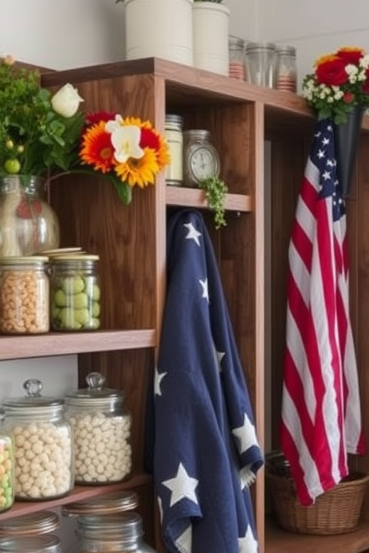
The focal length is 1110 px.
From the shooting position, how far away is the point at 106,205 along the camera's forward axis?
2703 millimetres

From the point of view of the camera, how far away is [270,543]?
3305 millimetres

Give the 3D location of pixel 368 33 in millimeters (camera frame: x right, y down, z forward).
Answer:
(590, -775, 3603)

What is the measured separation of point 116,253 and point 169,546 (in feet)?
2.33

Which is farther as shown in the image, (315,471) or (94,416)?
(315,471)

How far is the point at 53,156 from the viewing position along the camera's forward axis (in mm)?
2567

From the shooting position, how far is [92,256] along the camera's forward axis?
99.6 inches

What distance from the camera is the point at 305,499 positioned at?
322 centimetres

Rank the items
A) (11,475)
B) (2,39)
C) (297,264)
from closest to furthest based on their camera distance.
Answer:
(11,475) → (2,39) → (297,264)

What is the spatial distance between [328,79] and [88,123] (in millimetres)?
932

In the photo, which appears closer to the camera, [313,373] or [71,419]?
[71,419]

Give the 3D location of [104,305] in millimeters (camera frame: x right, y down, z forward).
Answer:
(-196, 72, 2713)

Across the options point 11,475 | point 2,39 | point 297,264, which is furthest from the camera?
point 297,264

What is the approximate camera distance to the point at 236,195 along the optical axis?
2.88 m

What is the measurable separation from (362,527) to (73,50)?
5.70 ft

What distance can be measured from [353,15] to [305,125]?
44cm

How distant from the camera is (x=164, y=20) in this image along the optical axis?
113 inches

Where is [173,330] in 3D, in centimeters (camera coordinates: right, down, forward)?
(-3, 13, 259)

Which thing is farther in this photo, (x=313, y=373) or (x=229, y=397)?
(x=313, y=373)

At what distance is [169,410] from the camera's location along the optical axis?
2.57 meters

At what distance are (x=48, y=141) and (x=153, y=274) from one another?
1.27 ft

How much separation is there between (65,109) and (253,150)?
61 cm

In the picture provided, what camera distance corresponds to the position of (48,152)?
2571 millimetres
